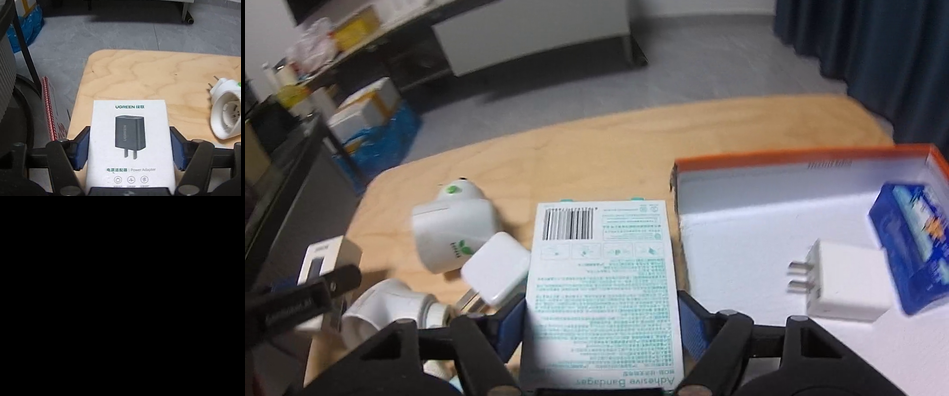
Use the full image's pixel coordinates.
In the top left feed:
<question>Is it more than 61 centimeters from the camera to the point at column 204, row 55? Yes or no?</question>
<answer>no</answer>
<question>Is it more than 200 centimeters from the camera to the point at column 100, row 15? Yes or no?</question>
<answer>no</answer>
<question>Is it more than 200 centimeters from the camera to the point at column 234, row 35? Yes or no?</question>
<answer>no</answer>
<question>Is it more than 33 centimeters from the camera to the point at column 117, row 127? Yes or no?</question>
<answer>no</answer>
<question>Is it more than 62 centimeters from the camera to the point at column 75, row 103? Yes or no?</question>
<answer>no</answer>
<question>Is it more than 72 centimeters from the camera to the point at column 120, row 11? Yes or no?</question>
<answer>yes</answer>
